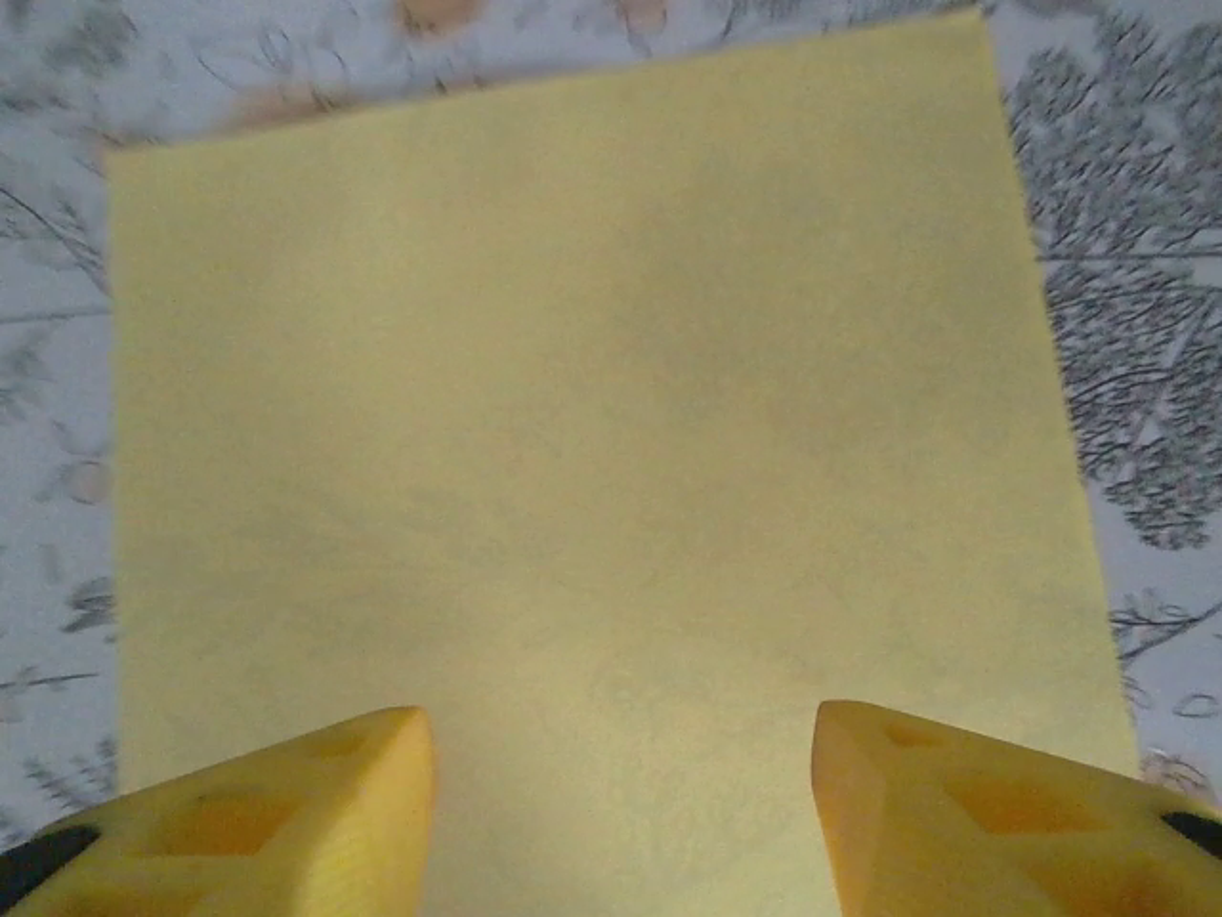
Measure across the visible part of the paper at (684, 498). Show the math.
Real span: about 19.5 cm
Opposite edges: (118, 592), (1068, 435)
Span in pixels = sqrt((1068 - 118)^2 + (592 - 435)^2) = 963 px
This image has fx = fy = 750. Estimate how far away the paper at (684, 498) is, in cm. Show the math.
Depth = focal length * real span / span in pixels = 750 * 19.5 / 963 = 15.2 cm
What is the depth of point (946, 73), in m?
0.155
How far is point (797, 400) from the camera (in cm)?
14.8
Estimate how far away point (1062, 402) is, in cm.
14.3
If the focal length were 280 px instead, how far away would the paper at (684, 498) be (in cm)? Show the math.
Depth = focal length * real span / span in pixels = 280 * 19.5 / 963 = 5.7 cm
